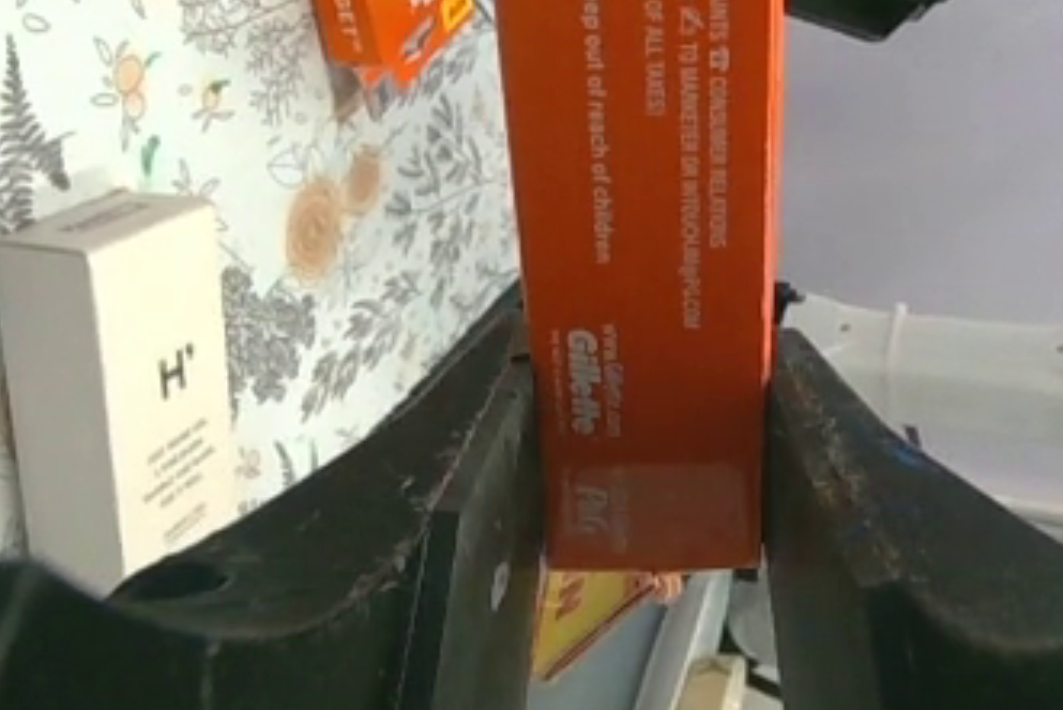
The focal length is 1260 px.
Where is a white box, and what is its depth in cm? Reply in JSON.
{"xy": [104, 287], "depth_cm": 33.1}
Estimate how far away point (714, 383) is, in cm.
12.8
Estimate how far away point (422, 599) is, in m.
0.074
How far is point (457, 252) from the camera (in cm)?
63.5
